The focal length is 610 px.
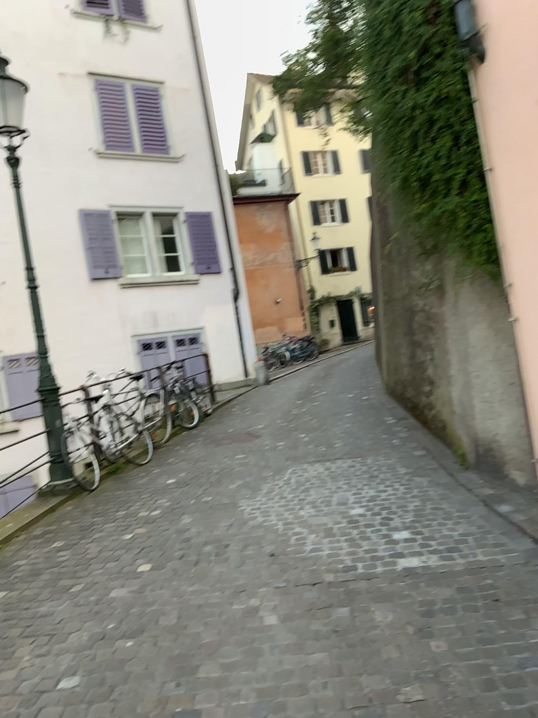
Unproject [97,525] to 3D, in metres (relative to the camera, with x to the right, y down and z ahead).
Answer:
(-1.36, 1.32, 4.84)

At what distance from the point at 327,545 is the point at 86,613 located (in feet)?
4.82

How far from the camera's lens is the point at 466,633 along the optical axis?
2.66 metres

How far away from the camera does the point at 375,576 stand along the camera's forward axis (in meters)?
3.31

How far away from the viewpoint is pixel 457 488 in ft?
14.8

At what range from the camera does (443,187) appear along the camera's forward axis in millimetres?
4401

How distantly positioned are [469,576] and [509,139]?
2.60 meters

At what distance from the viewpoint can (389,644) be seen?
8.69 ft

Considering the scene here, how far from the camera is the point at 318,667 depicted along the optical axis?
256 cm

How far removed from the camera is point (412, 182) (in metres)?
4.55

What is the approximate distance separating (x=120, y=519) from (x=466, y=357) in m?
3.04

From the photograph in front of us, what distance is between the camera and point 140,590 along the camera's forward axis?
3.52 m

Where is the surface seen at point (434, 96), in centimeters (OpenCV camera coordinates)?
(114, -180, 418)

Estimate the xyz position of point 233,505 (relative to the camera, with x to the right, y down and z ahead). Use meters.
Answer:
(-0.28, 1.17, 4.85)

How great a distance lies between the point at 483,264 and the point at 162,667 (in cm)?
320

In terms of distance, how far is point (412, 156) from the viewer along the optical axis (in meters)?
4.44

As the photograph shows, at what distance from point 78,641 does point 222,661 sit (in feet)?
2.68

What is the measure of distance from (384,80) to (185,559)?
142 inches
